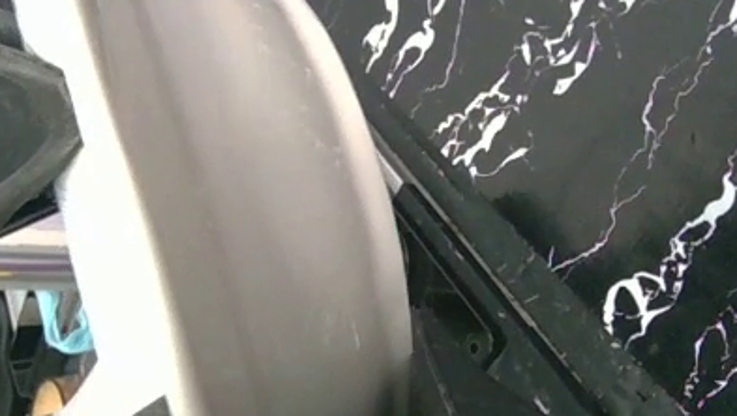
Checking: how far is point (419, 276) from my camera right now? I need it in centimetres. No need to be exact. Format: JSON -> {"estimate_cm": 49}
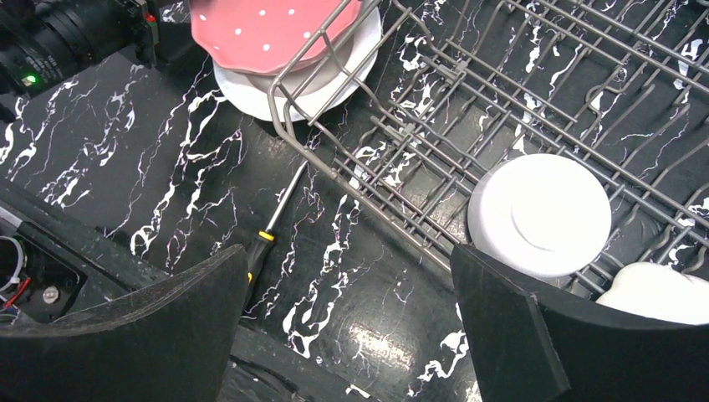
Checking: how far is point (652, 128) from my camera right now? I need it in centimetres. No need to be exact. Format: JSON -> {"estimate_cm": 33}
